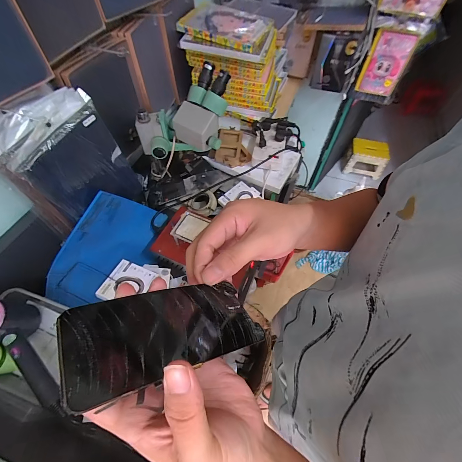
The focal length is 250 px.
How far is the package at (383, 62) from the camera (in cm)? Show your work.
Edge pixels: (400, 31), (374, 95)
Real size across the line of sight ~ 29.1 cm
Size in the image = sqrt((400 - 374)**2 + (95 - 31)**2) = 69 px
Distance = focal length * real size / size in the image = 250 * 29.1 / 69 = 105.4 cm
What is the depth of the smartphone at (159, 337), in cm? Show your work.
Edge pixels: (62, 402), (259, 324)
Real size across the line of sight ~ 15.7 cm
Size in the image = sqrt((259 - 62)**2 + (402 - 324)**2) = 212 px
Distance = focal length * real size / size in the image = 250 * 15.7 / 212 = 18.5 cm
